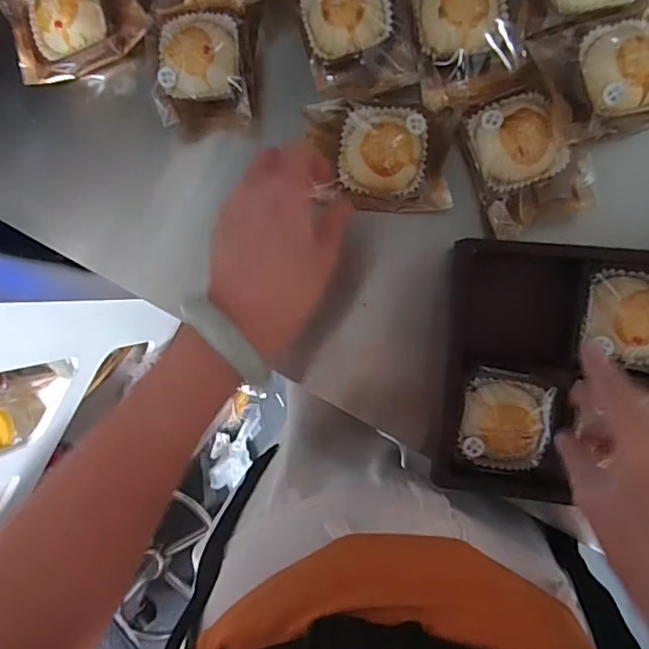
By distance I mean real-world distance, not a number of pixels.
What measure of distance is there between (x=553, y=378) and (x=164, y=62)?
388mm

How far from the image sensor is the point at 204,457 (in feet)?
4.406

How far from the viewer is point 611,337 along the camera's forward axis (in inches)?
14.89

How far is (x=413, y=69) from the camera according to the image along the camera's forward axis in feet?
1.329

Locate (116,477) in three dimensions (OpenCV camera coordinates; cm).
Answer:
(-9.7, 7.2, 25.5)

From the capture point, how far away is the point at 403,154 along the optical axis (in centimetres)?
39.8

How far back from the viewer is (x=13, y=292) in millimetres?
701

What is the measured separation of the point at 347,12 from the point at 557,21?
158 mm

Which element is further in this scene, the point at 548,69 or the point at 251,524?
the point at 251,524

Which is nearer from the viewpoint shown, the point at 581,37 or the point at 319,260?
the point at 319,260

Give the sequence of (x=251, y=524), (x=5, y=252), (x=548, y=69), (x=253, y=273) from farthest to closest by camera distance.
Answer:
(x=5, y=252)
(x=251, y=524)
(x=548, y=69)
(x=253, y=273)

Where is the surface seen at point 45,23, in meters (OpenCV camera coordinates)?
(-0.230, -0.249, 0.435)

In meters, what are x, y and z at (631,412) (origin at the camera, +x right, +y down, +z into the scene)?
(0.161, 0.046, 0.283)

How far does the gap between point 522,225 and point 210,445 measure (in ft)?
3.577

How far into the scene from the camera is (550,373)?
15.73 inches

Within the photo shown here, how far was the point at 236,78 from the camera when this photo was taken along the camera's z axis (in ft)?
1.379

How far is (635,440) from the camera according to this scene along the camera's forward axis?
10.95 inches

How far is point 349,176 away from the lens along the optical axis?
41.5cm

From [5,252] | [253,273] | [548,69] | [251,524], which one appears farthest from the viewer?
[5,252]

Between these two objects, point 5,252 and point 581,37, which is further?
point 5,252

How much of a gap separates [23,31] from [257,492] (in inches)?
17.37

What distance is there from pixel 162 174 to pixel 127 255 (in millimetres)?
154

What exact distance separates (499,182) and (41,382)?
35.55 inches
